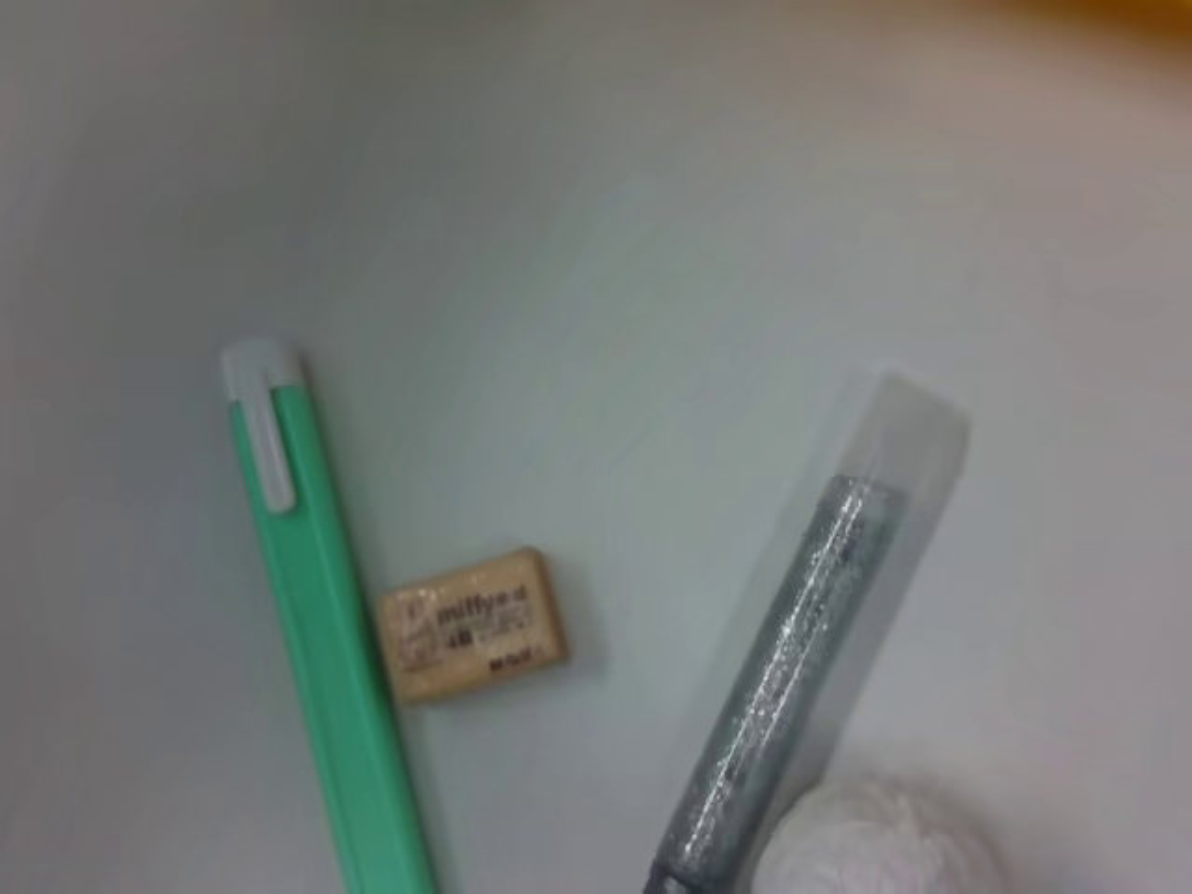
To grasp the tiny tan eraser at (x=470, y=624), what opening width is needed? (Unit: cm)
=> Somewhere near 2.2 cm.
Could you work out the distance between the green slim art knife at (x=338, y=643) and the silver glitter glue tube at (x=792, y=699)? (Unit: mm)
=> About 85 mm.
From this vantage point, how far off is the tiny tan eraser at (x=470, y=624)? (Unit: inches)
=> Roughly 8.1 in.
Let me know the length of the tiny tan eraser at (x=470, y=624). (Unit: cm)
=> It measures roughly 3.3 cm.
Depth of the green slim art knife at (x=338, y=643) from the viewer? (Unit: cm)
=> Roughly 21.2 cm from the viewpoint.
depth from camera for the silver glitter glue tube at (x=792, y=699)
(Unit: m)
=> Depth: 0.206 m.
